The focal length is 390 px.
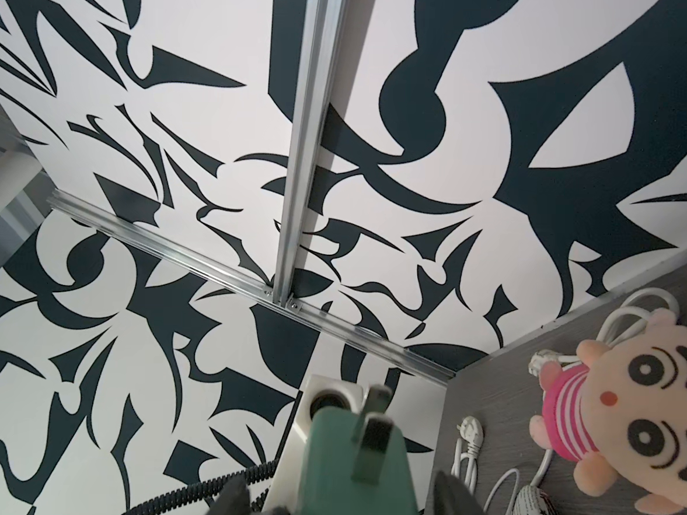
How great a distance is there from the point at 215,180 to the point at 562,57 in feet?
1.56

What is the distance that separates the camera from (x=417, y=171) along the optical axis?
1.519ft

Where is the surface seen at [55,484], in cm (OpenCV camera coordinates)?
(-47.6, 35.2, 64.4)

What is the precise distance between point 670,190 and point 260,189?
1.598 feet

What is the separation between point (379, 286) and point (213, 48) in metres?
0.42

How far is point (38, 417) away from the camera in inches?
26.75

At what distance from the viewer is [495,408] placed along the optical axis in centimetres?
59.0

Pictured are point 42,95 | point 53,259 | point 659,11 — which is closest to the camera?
point 659,11

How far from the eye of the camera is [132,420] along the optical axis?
70.8 centimetres

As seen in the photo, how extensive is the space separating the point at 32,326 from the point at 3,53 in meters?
0.44

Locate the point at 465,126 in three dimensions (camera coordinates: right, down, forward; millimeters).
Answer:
(123, -123, 398)

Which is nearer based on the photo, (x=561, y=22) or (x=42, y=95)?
(x=561, y=22)

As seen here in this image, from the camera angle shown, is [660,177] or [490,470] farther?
[490,470]

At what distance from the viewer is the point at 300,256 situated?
703 millimetres

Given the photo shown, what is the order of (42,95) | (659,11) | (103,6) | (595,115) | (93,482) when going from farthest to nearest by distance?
(93,482) → (42,95) → (103,6) → (595,115) → (659,11)

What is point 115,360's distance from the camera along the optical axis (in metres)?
0.75

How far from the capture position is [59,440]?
0.67 metres

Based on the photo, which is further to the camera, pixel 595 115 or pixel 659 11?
pixel 595 115

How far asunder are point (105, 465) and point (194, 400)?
0.17 m

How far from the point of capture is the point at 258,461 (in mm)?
719

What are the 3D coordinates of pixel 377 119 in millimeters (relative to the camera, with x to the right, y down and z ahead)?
(37, -139, 428)

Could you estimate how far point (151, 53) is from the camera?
0.46 m

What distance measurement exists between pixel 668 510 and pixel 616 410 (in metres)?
0.06
